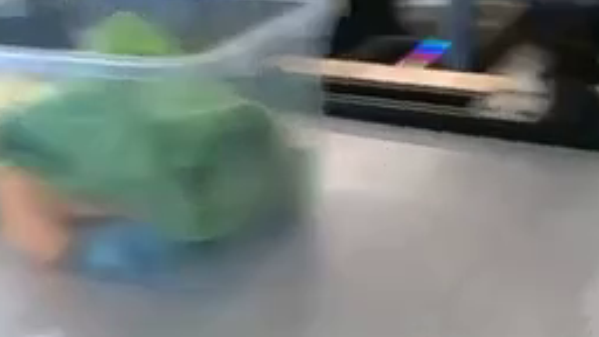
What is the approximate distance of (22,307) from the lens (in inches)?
19.70

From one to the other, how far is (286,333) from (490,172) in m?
0.258

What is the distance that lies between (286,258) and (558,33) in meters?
0.292

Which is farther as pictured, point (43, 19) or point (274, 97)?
point (43, 19)

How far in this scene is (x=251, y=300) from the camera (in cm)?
47.5

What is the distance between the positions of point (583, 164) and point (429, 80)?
0.751 feet

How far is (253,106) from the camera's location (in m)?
0.457

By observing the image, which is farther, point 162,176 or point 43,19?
point 43,19

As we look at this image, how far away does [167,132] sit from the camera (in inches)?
16.50

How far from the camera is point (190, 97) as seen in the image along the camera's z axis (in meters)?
0.408

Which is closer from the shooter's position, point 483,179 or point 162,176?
point 162,176

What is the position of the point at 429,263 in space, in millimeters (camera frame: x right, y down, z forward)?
(86, 62, 493)

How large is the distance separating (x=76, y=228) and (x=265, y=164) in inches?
4.77

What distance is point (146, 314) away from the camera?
0.475 m

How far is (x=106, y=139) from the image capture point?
432mm

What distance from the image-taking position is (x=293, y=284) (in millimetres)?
487

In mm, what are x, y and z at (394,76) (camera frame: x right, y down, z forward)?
(102, -97, 813)

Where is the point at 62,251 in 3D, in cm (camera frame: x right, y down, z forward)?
(-15.1, 5.6, 52.6)

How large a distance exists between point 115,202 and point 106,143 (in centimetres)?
4.5

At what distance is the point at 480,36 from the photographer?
184.3cm

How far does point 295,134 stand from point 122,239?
132mm
